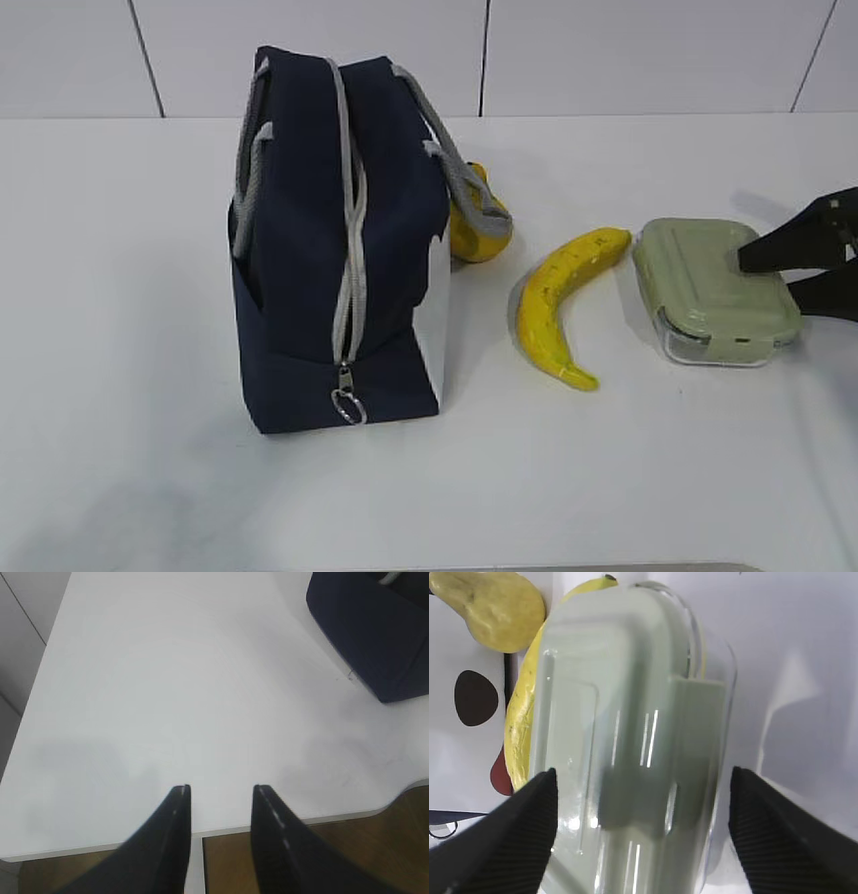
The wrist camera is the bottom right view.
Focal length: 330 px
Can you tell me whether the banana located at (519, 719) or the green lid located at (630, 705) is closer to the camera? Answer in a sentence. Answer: The nearer to the camera, of the banana located at (519, 719) and the green lid located at (630, 705), is the green lid.
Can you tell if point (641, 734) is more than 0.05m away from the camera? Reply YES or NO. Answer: YES
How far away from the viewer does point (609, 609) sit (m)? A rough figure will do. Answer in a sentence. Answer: Seen from the camera, point (609, 609) lies at a depth of 0.12m.
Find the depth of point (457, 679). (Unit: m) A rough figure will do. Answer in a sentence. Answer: Relative to the camera, point (457, 679) sits at a depth of 0.31m.
